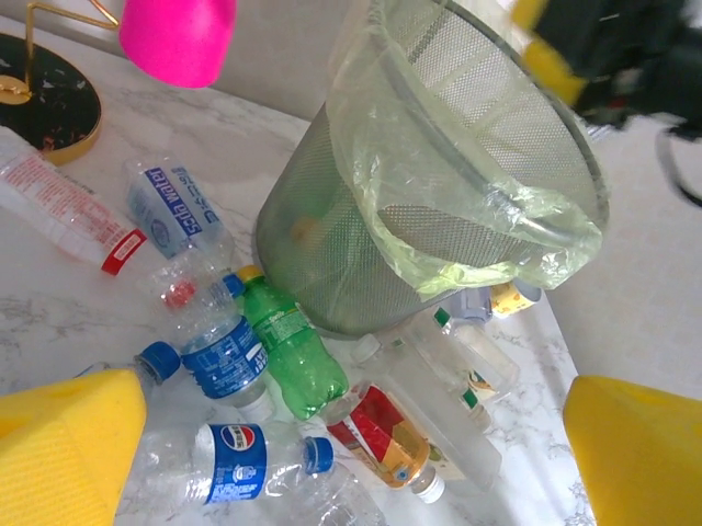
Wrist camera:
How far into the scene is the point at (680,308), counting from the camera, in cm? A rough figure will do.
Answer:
Maybe 69 cm.
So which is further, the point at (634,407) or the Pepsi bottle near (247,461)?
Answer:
The Pepsi bottle near (247,461) is further.
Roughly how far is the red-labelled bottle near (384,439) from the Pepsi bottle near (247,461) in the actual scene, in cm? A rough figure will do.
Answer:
Estimated: 14 cm.
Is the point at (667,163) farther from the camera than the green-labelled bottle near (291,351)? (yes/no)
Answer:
yes
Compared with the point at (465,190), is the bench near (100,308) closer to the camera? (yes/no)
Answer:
no
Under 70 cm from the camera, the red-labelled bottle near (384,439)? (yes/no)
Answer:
yes
